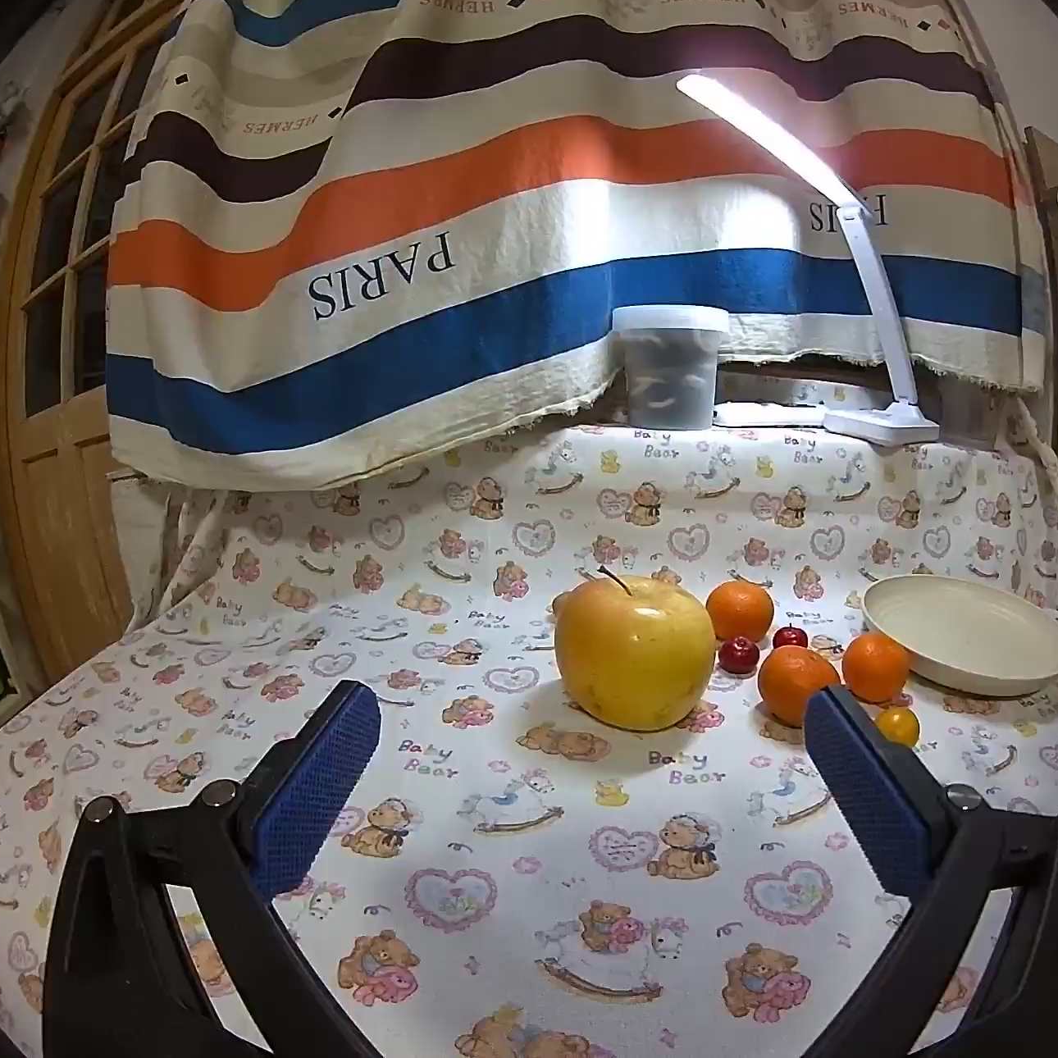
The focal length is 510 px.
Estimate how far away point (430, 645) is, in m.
0.35
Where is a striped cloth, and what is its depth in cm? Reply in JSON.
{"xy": [387, 219], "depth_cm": 31.5}
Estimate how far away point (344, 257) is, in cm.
31.0
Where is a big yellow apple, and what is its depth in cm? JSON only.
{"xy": [633, 641], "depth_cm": 24.1}
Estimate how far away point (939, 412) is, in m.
0.45
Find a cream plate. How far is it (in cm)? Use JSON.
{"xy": [970, 637], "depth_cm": 31.5}
